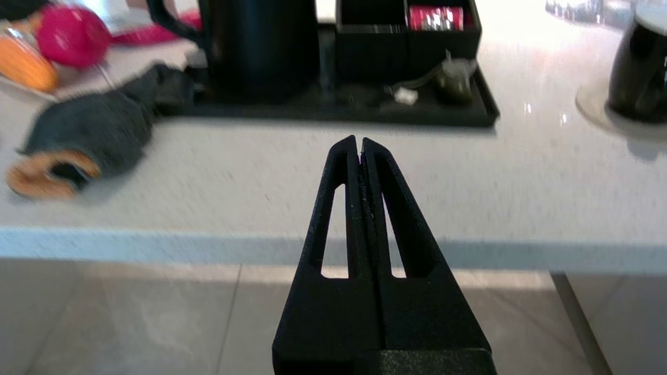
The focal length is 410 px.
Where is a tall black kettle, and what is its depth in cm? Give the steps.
Location: (258, 11)
Edge pixels: (154, 22), (316, 22)
Size in pixels = 316 - 154 = 162 px
Actual size: about 18.0 cm
Depth = focal length * actual size / size in pixels = 410 * 18.0 / 162 = 45.6 cm
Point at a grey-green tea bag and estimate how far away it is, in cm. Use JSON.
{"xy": [455, 77], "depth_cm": 43.4}
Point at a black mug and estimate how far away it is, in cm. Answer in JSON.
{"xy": [659, 71], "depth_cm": 37.9}
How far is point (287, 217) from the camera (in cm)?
33.0
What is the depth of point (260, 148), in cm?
39.5
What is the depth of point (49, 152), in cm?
33.3
